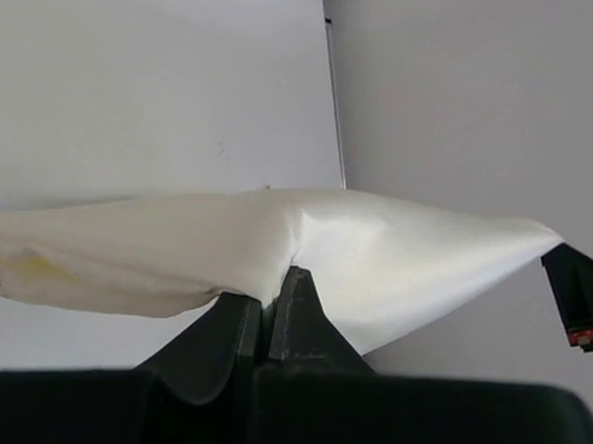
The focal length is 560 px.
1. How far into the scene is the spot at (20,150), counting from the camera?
19.7 inches.
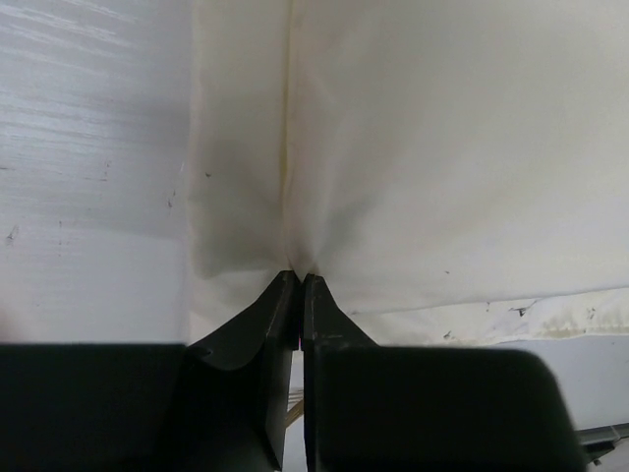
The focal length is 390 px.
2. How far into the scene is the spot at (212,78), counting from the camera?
4.0 inches.
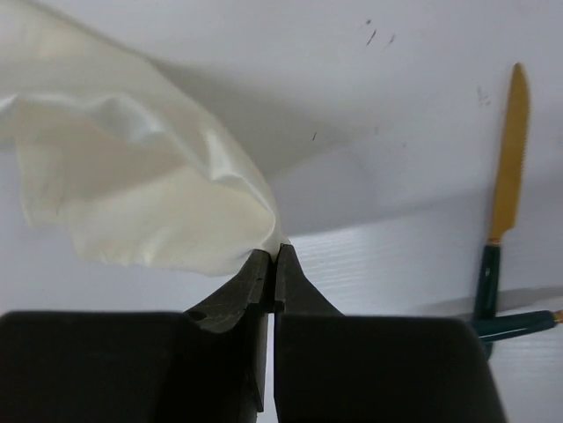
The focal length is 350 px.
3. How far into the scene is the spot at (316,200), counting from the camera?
10.4 inches.
